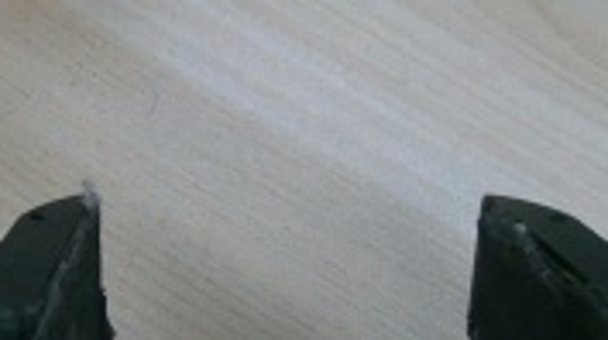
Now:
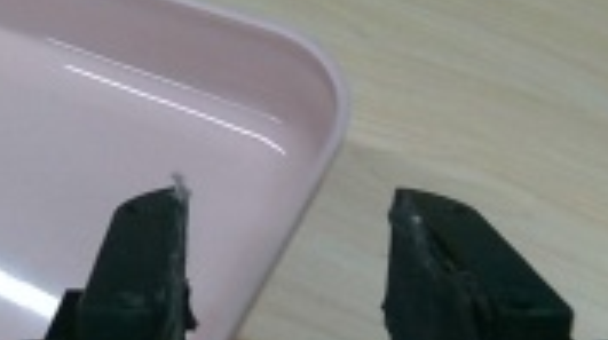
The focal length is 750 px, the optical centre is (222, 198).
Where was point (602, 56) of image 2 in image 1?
out of view
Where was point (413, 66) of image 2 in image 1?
out of view
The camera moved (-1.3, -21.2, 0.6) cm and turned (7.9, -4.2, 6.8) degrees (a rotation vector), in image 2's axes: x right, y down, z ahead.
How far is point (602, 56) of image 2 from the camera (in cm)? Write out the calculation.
Match in image 1: out of view, so can't triangulate
Depth ≈ 27.6 cm
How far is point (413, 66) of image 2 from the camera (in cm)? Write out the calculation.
Match in image 1: out of view, so can't triangulate
Depth ≈ 28.3 cm
